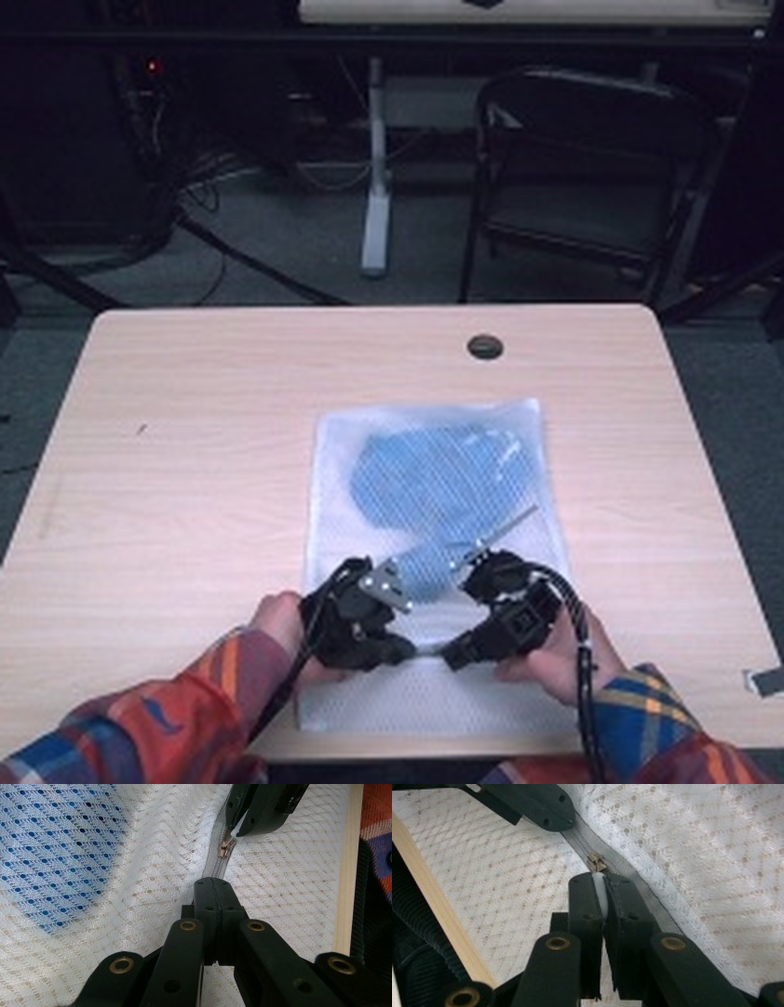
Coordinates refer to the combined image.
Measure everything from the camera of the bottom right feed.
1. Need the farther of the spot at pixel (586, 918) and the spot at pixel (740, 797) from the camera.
spot at pixel (740, 797)
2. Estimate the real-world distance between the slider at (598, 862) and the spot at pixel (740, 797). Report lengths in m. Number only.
0.058
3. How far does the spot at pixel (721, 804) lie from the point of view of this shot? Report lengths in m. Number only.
0.111
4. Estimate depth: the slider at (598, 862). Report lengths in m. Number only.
0.115
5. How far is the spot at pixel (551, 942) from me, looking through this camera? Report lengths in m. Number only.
0.067
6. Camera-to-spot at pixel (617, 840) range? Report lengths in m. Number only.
0.119
